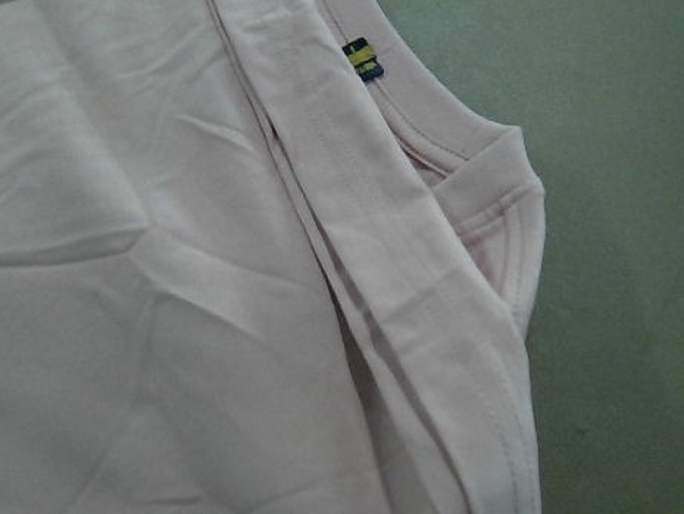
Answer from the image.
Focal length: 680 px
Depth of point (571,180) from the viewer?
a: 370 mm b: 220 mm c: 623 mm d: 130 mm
b: 220 mm
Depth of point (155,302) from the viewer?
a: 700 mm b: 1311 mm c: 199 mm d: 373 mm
c: 199 mm
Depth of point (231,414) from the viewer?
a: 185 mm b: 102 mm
a: 185 mm
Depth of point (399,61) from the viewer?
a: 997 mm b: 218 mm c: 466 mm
b: 218 mm
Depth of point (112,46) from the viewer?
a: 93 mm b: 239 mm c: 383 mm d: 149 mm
b: 239 mm
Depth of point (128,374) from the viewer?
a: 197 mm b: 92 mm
a: 197 mm
